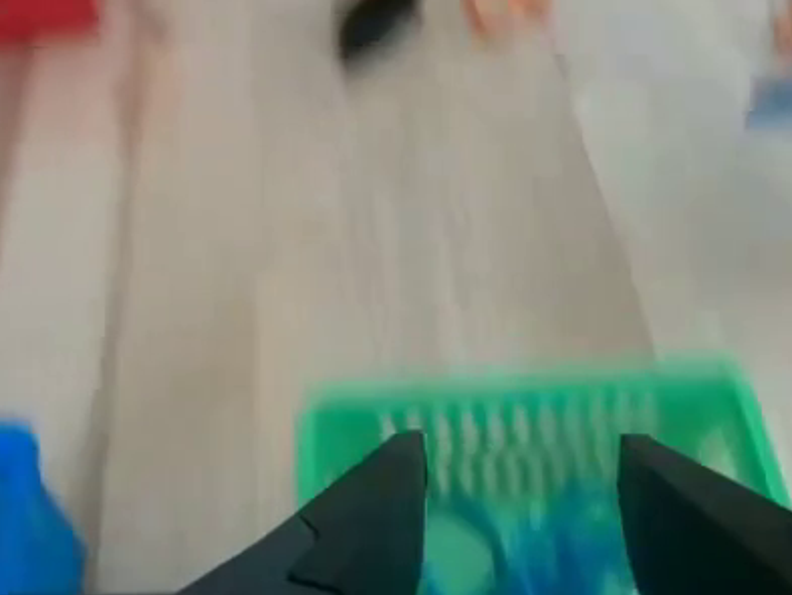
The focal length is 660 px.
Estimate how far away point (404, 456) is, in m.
0.092
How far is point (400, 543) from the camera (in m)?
0.084
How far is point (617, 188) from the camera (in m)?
0.273
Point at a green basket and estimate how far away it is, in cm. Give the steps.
Location: (520, 428)
Edges: (299, 433), (764, 433)
Apparent size = 764 - 299 = 465 px
Physical size ≈ 11.2 cm
Depth = focal length * physical size / apparent size = 660 * 11.2 / 465 = 15.9 cm
